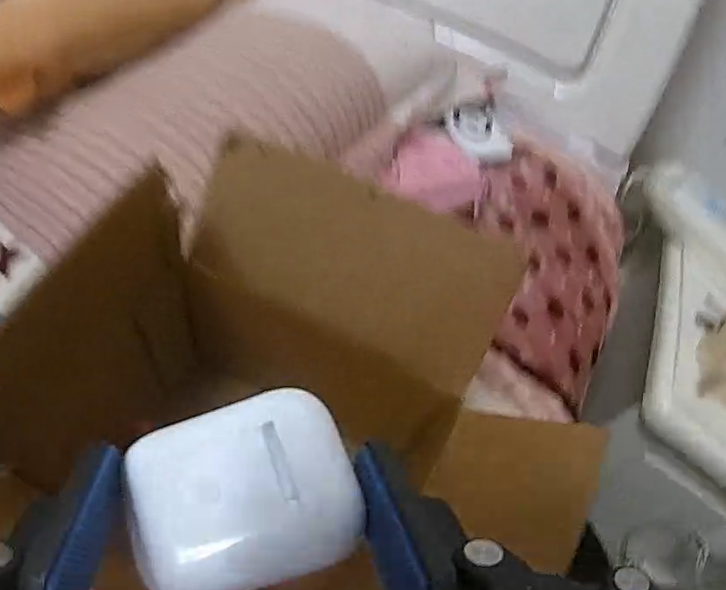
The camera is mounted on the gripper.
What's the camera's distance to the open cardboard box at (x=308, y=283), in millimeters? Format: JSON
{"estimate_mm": 237}
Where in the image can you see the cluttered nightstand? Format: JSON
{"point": [684, 381]}
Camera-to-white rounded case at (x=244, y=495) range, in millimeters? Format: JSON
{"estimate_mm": 101}
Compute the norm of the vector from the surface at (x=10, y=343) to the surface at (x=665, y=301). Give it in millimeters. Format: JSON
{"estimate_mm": 552}
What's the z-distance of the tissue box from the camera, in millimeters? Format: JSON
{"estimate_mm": null}
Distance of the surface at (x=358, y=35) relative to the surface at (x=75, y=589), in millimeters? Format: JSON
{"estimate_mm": 458}
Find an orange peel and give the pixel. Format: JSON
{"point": null}
